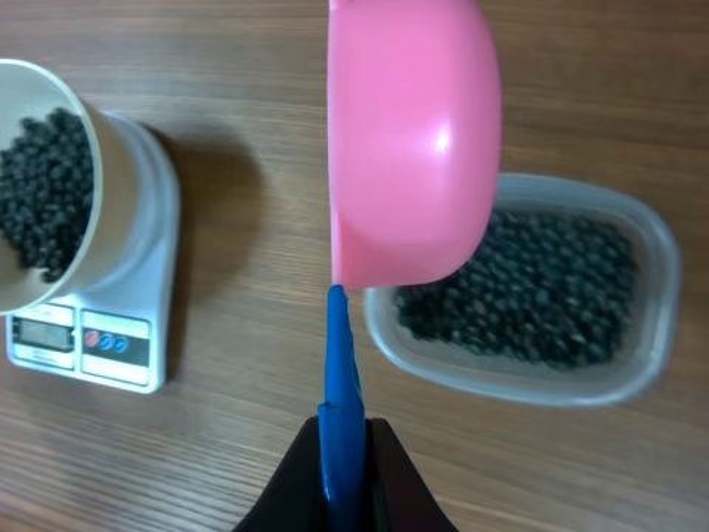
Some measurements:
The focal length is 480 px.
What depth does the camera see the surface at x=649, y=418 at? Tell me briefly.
Approximately 311 mm.

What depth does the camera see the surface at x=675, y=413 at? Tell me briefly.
Approximately 308 mm.

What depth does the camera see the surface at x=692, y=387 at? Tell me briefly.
Approximately 306 mm.

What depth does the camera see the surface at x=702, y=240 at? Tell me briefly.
Approximately 303 mm.

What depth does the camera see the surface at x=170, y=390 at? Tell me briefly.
Approximately 394 mm.

